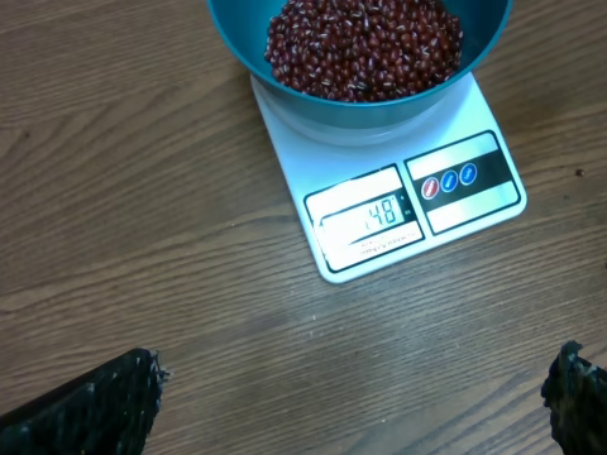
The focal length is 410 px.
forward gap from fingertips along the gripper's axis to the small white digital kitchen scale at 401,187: 19 centimetres
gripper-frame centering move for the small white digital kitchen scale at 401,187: right 3 centimetres; down 3 centimetres
